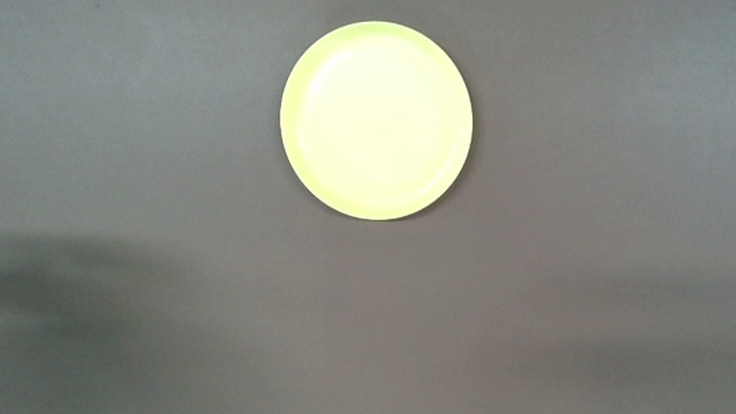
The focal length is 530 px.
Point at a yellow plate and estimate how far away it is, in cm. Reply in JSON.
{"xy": [376, 122], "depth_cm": 52.1}
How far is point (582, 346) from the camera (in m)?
0.57
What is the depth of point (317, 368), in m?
0.59
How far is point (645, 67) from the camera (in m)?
0.51
